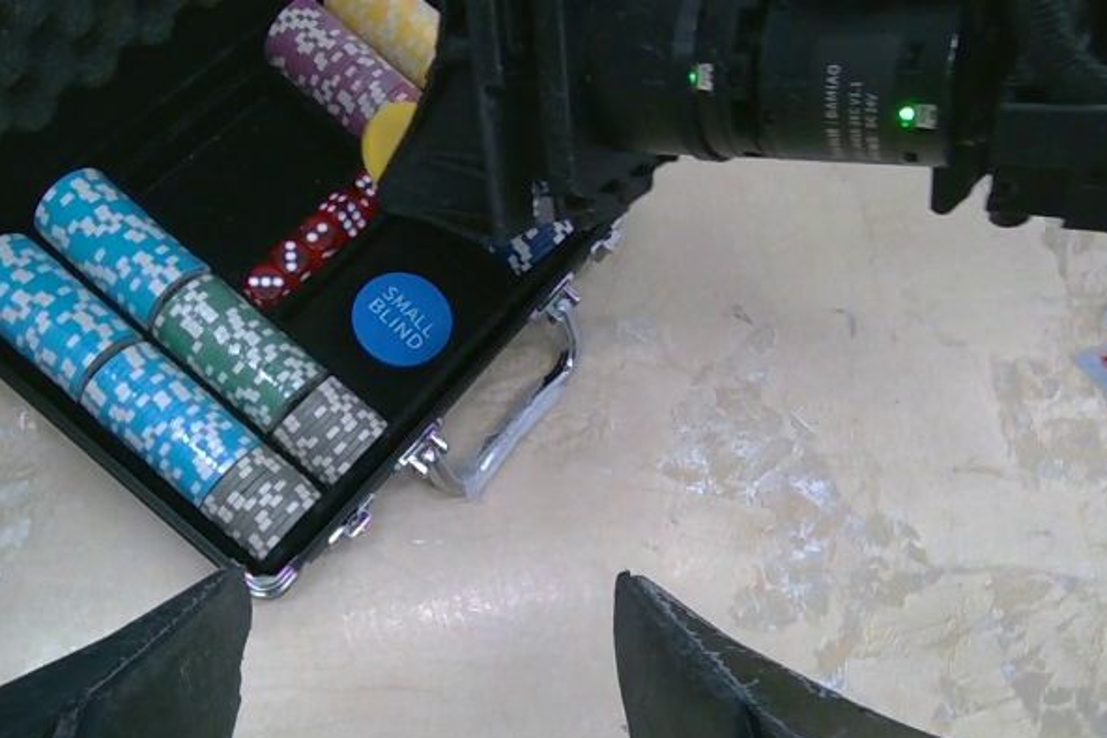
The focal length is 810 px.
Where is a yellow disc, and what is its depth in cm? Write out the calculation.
Location: (382, 139)
Edges: (364, 169), (401, 102)
Size in the image = sqrt((401 - 364)**2 + (169 - 102)**2) = 77 px
Actual size ~ 3.1 cm
Depth = focal length * actual size / size in the image = 810 * 3.1 / 77 = 32.6 cm
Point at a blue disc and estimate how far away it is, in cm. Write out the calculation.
Location: (399, 307)
Edges: (352, 320), (451, 320)
Size in the image = 451 - 352 = 99 px
Actual size ~ 4.9 cm
Depth = focal length * actual size / size in the image = 810 * 4.9 / 99 = 40.1 cm
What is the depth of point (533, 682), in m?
0.381
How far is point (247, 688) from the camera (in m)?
0.355
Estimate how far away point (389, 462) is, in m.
0.355
